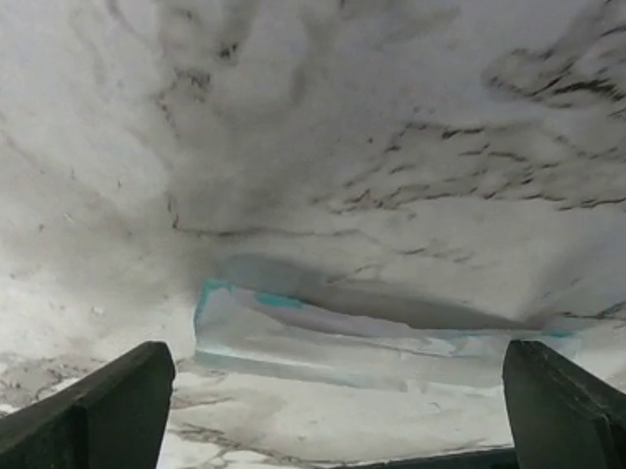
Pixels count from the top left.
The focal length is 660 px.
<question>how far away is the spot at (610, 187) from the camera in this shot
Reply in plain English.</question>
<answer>The z-distance from the camera to the spot at (610, 187) is 110 millimeters.</answer>
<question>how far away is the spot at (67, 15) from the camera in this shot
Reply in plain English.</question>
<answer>The z-distance from the camera to the spot at (67, 15) is 103 millimeters.</answer>
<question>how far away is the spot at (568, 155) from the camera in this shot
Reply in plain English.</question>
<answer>The z-distance from the camera to the spot at (568, 155) is 106 millimeters.</answer>
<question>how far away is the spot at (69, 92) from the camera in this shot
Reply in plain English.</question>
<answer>The z-distance from the camera to the spot at (69, 92) is 115 millimeters.</answer>
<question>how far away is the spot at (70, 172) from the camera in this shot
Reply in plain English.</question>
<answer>The z-distance from the camera to the spot at (70, 172) is 130 millimeters.</answer>
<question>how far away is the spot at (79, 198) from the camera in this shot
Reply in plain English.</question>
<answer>The z-distance from the camera to the spot at (79, 198) is 136 millimeters.</answer>
